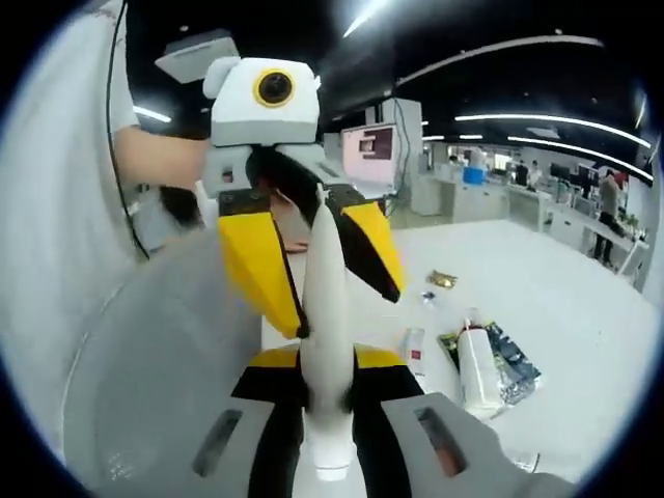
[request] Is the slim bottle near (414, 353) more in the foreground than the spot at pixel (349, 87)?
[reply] Yes
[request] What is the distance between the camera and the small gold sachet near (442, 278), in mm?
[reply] 434 mm
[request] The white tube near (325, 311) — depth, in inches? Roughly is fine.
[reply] 3 in
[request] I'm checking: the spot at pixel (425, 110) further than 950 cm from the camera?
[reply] No
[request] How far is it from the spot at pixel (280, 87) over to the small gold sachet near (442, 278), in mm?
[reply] 459 mm
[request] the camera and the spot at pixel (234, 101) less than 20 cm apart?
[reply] Yes
